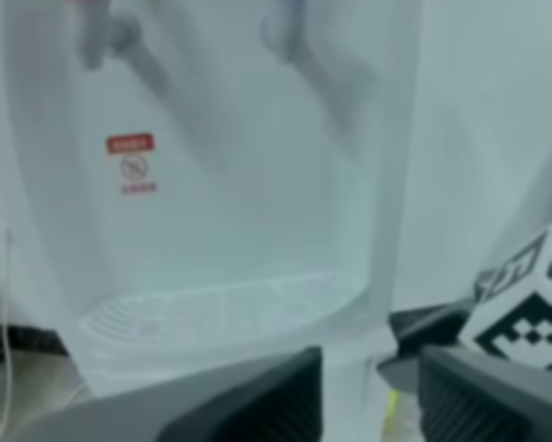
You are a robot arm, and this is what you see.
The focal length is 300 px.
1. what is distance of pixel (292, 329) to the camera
Along the camera's viewing axis, pixel (292, 329) is 21.9 cm out.
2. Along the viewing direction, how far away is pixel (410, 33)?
In camera coordinates, pixel (410, 33) has a depth of 16.3 cm.
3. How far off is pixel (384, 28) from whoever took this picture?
The camera is separated from pixel (384, 28) by 16.5 cm.
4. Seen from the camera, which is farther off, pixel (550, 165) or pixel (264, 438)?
Of the pair pixel (550, 165) and pixel (264, 438), the one farther out is pixel (550, 165).
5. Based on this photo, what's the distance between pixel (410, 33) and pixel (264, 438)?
Going straight from pixel (410, 33) to pixel (264, 438) covers 22.7 cm.
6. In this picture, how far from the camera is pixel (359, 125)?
In camera coordinates, pixel (359, 125) has a depth of 20.7 cm.
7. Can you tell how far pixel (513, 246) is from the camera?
Pixel (513, 246) has a depth from the camera of 60.0 cm.
